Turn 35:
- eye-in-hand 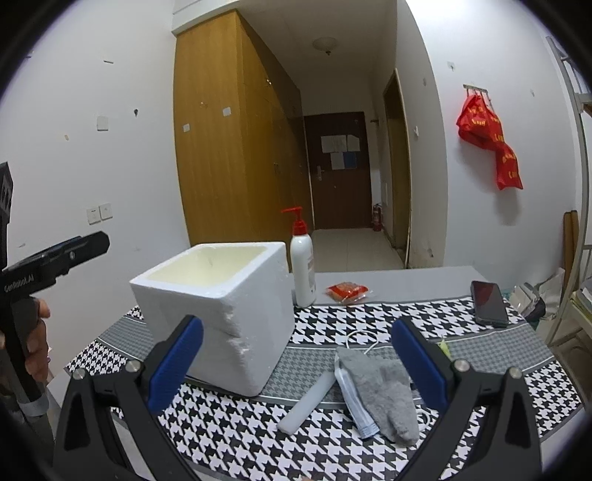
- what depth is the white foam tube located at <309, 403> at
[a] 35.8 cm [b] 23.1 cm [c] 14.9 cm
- b
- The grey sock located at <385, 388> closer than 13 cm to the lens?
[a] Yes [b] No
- b
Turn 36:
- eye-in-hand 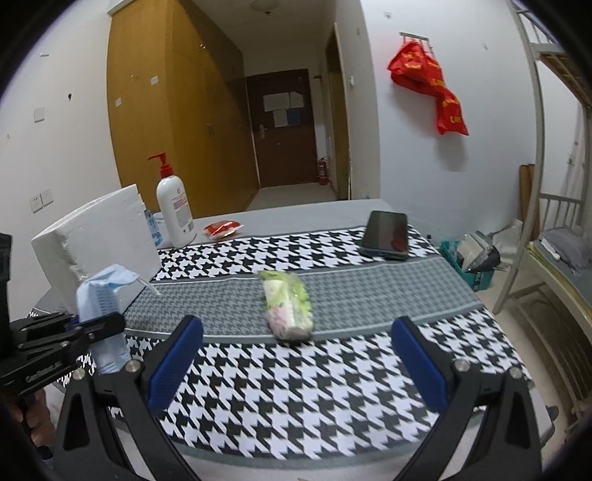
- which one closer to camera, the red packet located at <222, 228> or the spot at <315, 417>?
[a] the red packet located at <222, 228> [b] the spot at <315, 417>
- b
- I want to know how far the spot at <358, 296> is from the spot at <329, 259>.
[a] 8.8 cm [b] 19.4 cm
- a
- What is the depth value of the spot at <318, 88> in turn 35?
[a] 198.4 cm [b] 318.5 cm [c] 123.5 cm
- b
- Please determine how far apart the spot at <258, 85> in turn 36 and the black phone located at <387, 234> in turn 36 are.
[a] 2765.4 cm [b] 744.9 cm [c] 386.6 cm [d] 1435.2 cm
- c
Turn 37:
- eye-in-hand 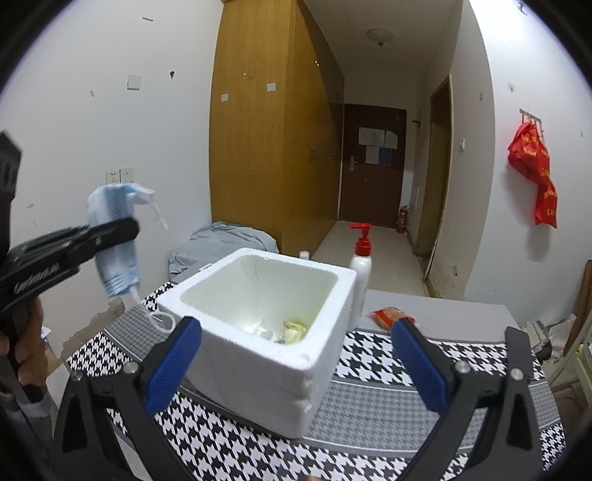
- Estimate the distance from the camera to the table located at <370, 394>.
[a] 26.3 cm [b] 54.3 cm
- a
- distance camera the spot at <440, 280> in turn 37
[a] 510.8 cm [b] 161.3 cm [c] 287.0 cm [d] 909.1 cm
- b
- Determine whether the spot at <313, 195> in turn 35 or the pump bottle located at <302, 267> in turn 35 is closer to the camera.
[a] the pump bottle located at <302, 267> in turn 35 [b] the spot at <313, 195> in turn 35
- a
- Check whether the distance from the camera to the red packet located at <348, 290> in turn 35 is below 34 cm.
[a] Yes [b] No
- b
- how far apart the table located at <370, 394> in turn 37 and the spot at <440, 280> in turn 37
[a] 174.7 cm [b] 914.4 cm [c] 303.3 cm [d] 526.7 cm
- a
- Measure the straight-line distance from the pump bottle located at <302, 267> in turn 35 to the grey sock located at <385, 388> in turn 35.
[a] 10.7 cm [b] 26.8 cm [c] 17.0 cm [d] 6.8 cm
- b
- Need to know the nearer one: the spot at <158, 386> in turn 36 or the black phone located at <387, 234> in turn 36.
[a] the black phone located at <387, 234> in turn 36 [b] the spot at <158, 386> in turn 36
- b
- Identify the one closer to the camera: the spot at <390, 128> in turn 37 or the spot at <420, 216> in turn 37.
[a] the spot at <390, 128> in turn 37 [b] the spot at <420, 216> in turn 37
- b
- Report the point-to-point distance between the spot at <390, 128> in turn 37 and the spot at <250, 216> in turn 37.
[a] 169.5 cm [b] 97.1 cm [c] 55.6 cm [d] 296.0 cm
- d
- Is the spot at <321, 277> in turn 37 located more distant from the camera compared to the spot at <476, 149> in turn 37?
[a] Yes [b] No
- b
